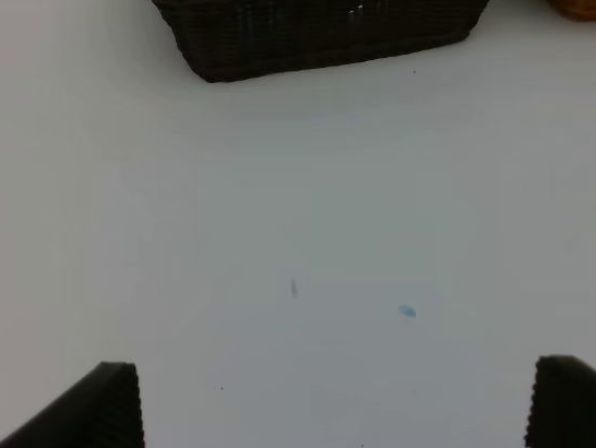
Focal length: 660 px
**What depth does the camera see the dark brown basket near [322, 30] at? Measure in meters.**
0.512 m.

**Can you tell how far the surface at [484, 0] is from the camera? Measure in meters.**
0.526 m.

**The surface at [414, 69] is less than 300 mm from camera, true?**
Nope.

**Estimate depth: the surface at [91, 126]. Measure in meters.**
0.511 m.

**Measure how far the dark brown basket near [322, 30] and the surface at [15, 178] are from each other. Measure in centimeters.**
25.0 cm.

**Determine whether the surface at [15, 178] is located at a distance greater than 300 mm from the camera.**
Yep.

